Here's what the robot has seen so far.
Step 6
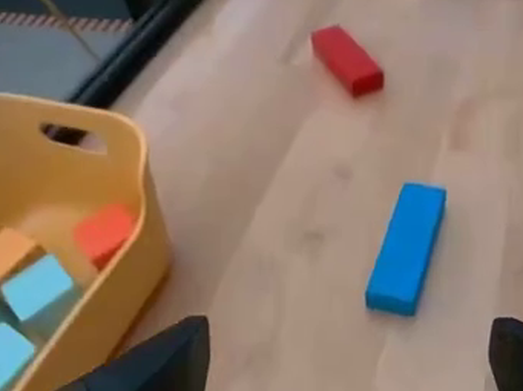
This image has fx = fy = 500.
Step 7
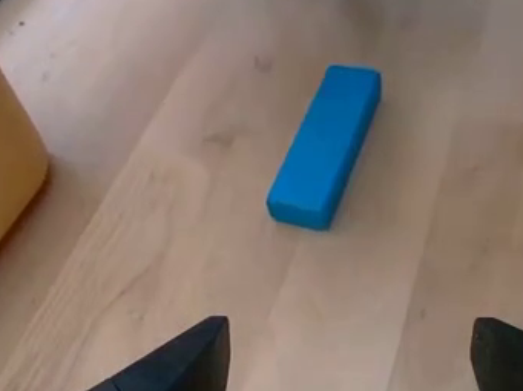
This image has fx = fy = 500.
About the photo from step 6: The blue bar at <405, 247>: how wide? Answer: 1.0 in.
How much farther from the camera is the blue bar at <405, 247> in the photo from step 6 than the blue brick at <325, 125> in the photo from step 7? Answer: 1.9 in.
